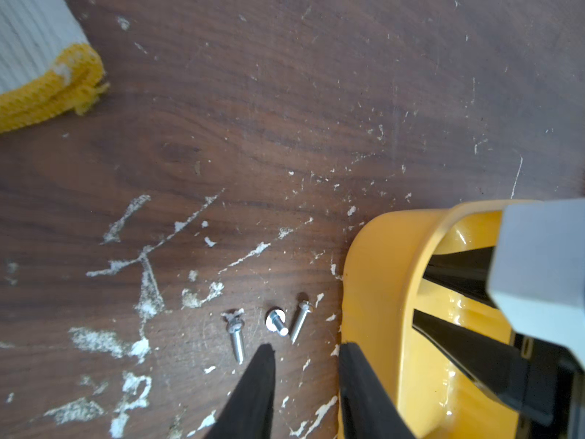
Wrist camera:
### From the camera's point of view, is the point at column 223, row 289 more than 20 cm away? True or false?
False

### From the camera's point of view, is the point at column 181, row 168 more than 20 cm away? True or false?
False

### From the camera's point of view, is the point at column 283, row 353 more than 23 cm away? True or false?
False

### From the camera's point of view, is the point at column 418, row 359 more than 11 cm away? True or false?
True

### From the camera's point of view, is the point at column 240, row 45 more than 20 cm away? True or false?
False

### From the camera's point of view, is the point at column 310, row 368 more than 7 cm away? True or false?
True

